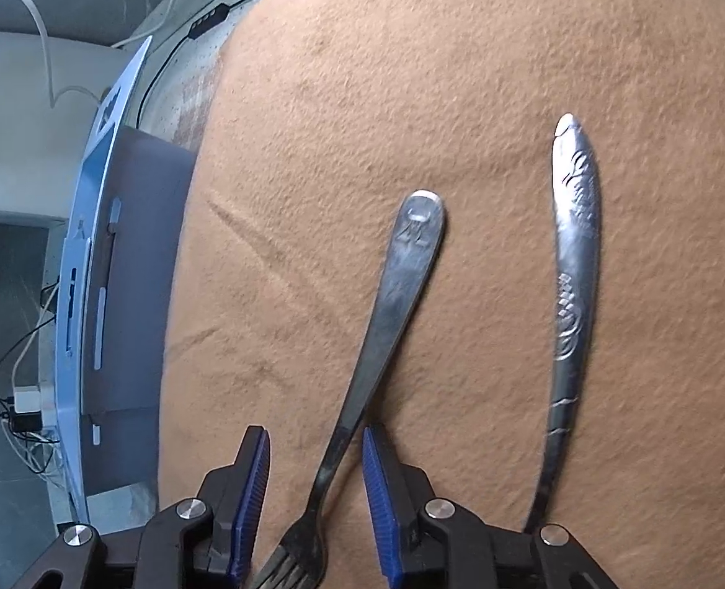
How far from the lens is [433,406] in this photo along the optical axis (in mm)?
103

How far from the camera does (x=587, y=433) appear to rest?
76mm

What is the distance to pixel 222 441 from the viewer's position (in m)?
0.157

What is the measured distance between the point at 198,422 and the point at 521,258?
0.160 meters

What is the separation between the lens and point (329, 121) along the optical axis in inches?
5.41

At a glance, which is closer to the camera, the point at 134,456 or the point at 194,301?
the point at 194,301

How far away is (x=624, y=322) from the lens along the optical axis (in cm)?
7.5

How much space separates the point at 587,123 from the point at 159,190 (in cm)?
22.3

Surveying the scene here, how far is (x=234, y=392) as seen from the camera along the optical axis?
155 mm

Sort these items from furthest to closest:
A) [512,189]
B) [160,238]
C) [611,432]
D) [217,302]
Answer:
1. [160,238]
2. [217,302]
3. [512,189]
4. [611,432]

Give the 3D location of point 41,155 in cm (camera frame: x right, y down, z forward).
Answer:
(-43.2, -21.3, 36.9)

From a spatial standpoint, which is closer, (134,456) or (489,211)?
(489,211)

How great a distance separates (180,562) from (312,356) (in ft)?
0.279

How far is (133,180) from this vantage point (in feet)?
0.629

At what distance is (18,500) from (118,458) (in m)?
0.803

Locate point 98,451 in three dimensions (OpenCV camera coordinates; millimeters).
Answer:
(-170, 99, 190)

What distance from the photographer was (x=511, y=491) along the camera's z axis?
0.085m

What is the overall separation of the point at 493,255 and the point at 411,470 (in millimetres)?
60

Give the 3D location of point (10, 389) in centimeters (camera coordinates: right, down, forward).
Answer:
(-74.5, 18.0, 54.0)

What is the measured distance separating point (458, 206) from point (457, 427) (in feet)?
0.200

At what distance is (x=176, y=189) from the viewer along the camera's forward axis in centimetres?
21.6

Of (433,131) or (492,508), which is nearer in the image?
(492,508)

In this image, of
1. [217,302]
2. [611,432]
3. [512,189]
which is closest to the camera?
[611,432]
